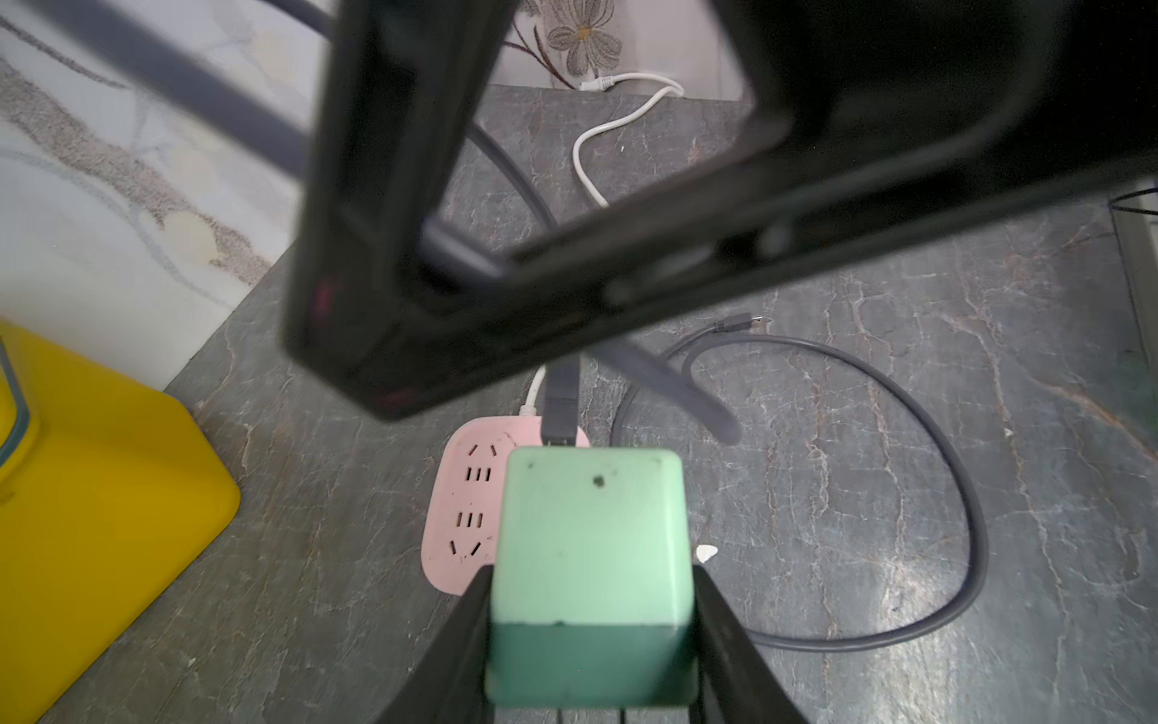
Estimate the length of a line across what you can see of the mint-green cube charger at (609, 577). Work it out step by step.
Actual span ≈ 3.6 cm
Edge pixels: (493, 577), (691, 577)
Span in the image = 691 - 493 = 198 px
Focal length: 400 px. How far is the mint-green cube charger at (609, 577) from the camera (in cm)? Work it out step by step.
Depth = focal length * actual span / span in the image = 400 * 3.6 / 198 = 7.3 cm
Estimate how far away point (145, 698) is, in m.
0.241
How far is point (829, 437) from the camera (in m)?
0.259
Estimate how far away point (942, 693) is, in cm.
19.4
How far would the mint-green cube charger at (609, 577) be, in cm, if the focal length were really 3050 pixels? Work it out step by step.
Depth = focal length * actual span / span in the image = 3050 * 3.6 / 198 = 55.5 cm
